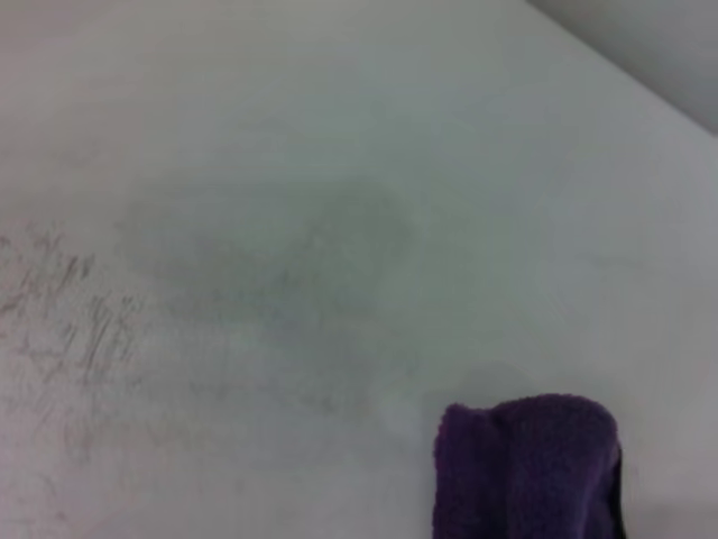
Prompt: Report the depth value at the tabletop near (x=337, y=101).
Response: 288 mm.

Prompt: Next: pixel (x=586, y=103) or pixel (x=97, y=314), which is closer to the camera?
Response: Pixel (x=97, y=314).

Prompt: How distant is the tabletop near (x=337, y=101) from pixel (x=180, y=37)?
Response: 71 mm.

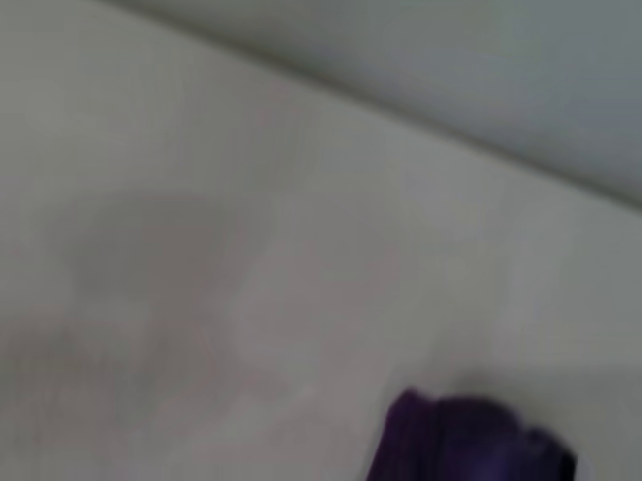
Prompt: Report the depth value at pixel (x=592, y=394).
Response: 332 mm.

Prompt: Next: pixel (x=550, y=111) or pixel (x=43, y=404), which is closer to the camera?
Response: Pixel (x=43, y=404).

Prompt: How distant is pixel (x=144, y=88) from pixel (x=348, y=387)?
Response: 198 mm.

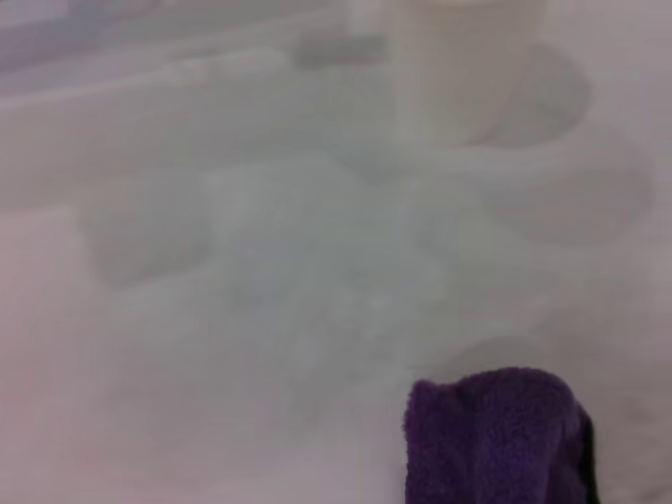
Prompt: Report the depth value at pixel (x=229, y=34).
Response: 424 mm.

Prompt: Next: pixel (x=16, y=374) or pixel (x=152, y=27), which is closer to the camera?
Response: Pixel (x=16, y=374).

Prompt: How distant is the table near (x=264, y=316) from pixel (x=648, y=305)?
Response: 205 mm.

